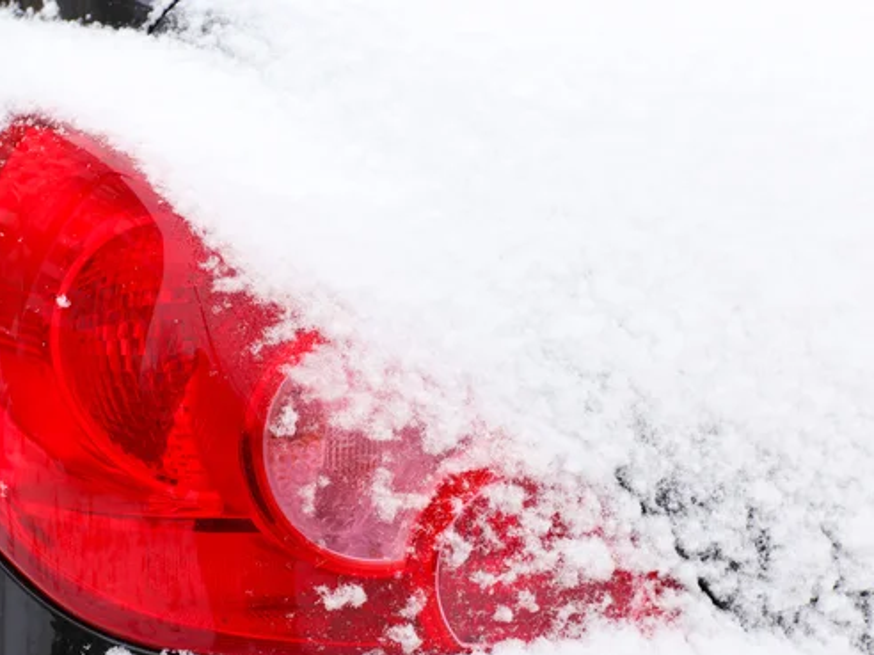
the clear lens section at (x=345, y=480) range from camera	67.5 cm
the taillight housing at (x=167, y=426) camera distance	66.7 cm
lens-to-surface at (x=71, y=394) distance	66.6 cm
